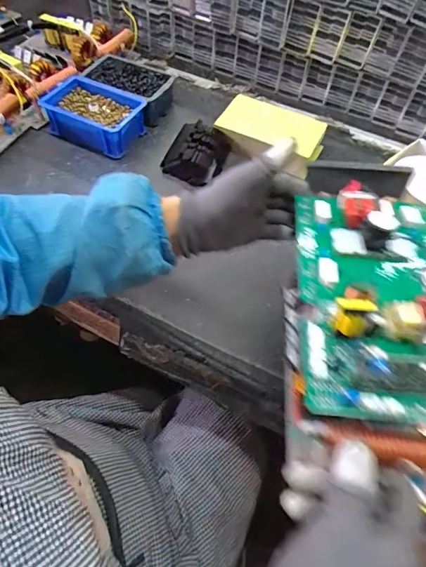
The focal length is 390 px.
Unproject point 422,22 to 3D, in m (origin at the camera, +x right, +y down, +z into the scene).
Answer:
(0.319, -0.398, 0.602)

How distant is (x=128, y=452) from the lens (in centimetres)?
51.9

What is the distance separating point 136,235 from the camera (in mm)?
366

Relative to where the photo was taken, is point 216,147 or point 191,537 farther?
point 216,147

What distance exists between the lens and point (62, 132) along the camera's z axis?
0.65 meters

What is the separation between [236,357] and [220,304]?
77 mm

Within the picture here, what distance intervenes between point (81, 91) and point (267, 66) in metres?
0.34

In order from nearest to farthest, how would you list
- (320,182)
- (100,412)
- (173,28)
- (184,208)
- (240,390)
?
(184,208) < (320,182) < (240,390) < (100,412) < (173,28)

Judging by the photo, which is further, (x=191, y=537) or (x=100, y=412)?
(x=100, y=412)

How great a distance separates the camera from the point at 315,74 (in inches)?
28.55

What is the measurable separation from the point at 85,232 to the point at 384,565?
34.0cm

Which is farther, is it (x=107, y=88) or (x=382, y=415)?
(x=107, y=88)

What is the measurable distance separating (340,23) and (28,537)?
783mm

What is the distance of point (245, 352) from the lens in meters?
0.47

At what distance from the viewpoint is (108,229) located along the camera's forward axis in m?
0.37

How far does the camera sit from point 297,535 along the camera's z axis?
27.0 cm

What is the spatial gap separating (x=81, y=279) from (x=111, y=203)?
0.08 m

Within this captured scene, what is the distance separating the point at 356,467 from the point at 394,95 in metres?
0.68

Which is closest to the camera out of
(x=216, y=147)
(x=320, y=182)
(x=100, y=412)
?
(x=320, y=182)

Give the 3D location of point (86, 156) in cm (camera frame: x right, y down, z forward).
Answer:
(-20.2, -20.5, 63.3)

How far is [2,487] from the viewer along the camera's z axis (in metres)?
0.26

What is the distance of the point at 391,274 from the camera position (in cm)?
33.0

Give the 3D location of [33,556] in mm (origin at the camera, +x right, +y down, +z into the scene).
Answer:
(-112, 171, 247)
